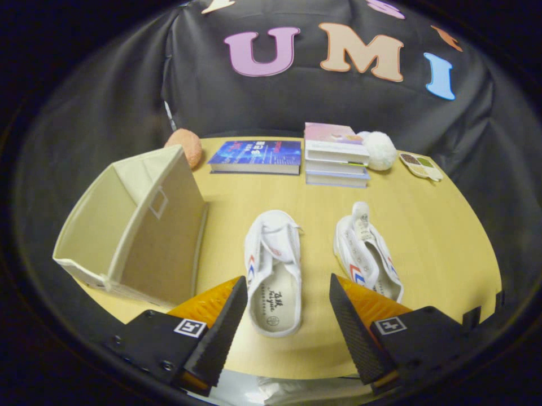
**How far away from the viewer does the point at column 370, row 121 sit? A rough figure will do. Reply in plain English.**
Maybe 642 mm.

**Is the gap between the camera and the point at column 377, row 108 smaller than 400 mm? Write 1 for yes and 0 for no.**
0

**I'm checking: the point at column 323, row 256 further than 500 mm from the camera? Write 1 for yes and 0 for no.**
0

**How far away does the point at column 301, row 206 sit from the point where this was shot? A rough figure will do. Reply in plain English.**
404 mm or so.

